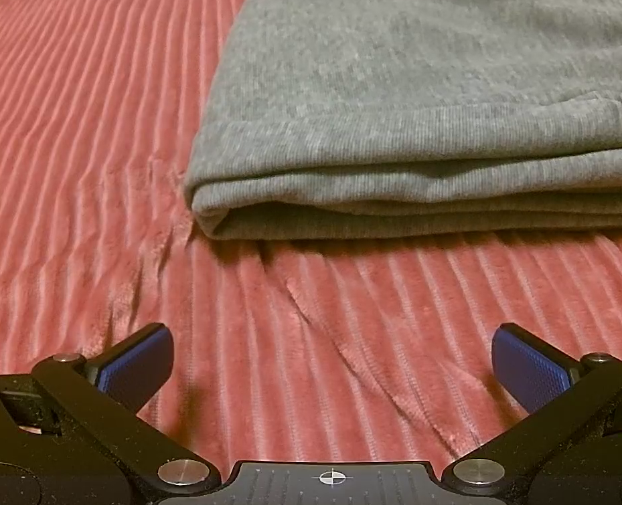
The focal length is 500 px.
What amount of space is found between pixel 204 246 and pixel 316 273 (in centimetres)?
4.9

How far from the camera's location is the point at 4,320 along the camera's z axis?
0.178 m

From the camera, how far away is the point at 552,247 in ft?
0.651

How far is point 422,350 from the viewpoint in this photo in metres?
0.172

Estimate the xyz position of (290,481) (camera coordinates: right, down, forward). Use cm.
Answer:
(-0.3, 3.2, 6.5)

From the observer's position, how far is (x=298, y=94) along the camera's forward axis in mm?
209

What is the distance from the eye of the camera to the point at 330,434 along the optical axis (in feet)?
0.504

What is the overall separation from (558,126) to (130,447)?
17.7 centimetres

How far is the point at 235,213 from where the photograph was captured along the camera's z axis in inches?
8.01

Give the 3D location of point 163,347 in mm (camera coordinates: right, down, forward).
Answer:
(-38, 25, 123)

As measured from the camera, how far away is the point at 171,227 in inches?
8.35

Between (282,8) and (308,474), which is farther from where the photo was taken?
(282,8)

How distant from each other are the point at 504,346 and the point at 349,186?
3.36 inches

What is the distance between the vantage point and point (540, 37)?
9.54 inches

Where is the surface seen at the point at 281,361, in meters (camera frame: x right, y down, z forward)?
(-0.010, 0.038, 0.172)

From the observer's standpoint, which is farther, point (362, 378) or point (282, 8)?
point (282, 8)

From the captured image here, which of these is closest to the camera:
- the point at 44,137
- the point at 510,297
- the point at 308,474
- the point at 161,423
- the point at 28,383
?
the point at 308,474

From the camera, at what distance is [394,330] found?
6.99 inches

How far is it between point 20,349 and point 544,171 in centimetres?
21.3

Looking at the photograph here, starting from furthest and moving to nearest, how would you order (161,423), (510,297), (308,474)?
(510,297), (161,423), (308,474)

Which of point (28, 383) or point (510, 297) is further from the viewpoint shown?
point (510, 297)

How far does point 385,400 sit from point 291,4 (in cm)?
21.8

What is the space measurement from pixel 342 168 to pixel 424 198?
0.032 meters
